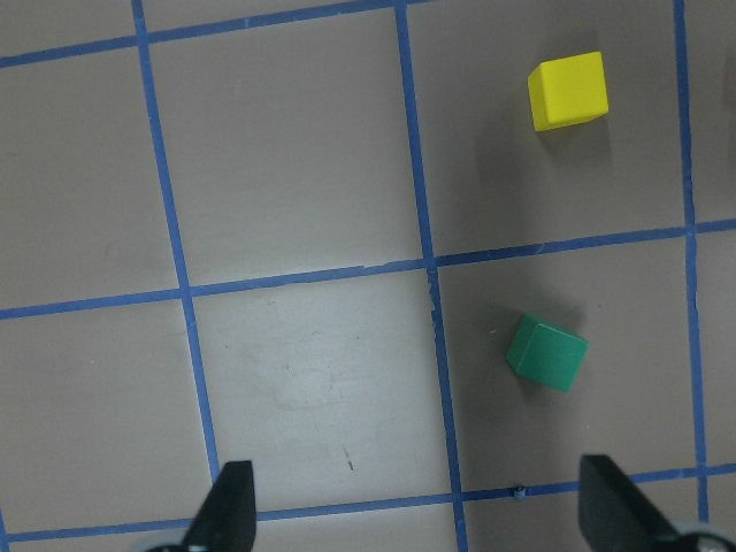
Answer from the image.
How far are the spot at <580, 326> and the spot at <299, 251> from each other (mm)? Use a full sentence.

Taking depth into account, the spot at <580, 326> and the spot at <299, 251> are 278 millimeters apart.

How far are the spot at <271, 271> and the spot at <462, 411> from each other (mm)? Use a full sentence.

Taking depth into account, the spot at <271, 271> and the spot at <462, 411> are 232 millimeters apart.

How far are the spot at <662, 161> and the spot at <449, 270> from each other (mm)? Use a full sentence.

Taking depth into account, the spot at <662, 161> and the spot at <449, 270> are 218 millimeters apart.

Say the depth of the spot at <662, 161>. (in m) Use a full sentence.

From where the picture was taken, the spot at <662, 161> is about 0.488 meters away.

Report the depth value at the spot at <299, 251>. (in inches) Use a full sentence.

Looking through the camera, the spot at <299, 251> is about 20.2 inches away.

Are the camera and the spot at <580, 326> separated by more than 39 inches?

no

